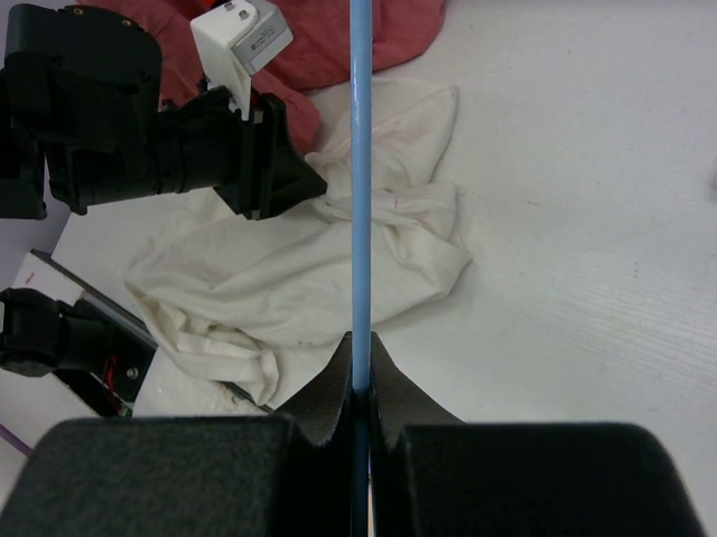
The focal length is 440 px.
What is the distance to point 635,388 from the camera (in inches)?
12.36

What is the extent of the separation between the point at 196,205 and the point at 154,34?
0.20 m

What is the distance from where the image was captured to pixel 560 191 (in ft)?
1.22

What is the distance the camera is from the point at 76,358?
1.748 ft

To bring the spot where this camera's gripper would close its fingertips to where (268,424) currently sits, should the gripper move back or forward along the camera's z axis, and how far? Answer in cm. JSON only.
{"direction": "back", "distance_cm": 11.6}

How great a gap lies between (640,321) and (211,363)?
38.1 centimetres

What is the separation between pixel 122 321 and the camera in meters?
0.58

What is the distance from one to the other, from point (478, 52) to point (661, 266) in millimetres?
270

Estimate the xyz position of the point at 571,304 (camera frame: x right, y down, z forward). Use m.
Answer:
(0.162, 0.023, 0.347)

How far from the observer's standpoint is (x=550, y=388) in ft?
1.11

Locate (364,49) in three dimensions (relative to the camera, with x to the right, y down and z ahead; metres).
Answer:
(-0.001, -0.042, 0.082)

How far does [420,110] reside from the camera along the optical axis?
0.45 metres

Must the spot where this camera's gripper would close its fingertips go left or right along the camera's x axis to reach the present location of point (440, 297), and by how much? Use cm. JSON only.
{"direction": "right", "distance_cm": 6.5}

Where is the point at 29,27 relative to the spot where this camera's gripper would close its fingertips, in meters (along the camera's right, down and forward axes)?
(-0.159, -0.135, 0.057)

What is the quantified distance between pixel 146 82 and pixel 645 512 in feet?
0.90

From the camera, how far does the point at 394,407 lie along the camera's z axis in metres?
0.08

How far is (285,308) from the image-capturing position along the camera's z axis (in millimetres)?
429

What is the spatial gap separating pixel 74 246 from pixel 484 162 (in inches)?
25.47

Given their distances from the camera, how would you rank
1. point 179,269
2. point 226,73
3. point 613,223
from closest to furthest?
point 226,73 → point 613,223 → point 179,269

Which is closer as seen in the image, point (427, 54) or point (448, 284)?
point (448, 284)

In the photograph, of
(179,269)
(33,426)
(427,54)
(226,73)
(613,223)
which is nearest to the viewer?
(226,73)

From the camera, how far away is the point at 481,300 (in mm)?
381

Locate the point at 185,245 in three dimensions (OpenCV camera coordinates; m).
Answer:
(-0.186, -0.031, 0.449)

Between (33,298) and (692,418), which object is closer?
(692,418)

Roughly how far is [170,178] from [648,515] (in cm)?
32.7

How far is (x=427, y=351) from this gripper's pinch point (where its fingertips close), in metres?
0.25

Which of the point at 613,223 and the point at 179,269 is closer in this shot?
the point at 613,223
